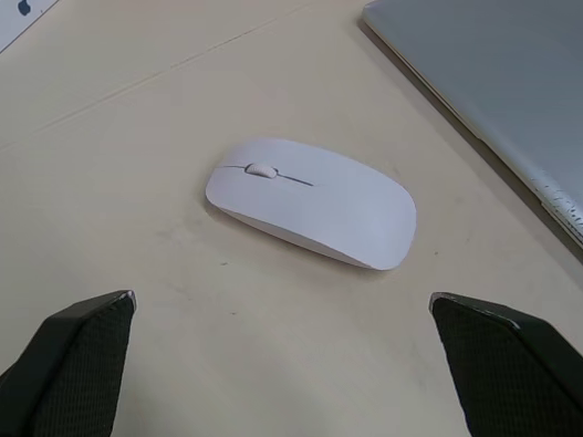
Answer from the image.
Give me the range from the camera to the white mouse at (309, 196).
Roughly 22.3 cm from the viewpoint.
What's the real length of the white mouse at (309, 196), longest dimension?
10.6 cm, roughly.
